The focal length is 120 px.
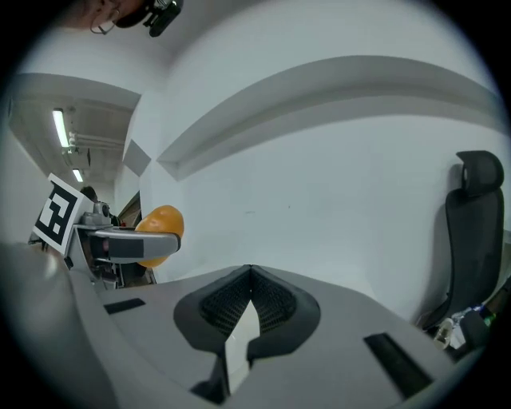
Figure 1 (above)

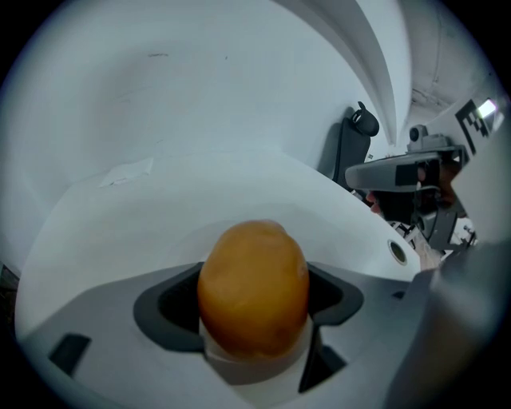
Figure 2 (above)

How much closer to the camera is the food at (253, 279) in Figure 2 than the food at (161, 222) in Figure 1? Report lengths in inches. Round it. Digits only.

2

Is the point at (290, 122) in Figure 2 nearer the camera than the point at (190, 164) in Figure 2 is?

No

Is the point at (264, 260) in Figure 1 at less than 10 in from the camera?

No

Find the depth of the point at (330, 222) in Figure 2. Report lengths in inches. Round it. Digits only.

8

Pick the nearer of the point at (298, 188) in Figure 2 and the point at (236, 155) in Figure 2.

point at (298, 188) in Figure 2

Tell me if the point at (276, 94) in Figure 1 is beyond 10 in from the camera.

Yes

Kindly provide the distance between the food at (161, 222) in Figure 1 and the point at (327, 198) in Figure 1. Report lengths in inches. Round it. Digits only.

18

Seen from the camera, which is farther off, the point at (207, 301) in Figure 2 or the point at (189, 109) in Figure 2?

point at (189, 109) in Figure 2

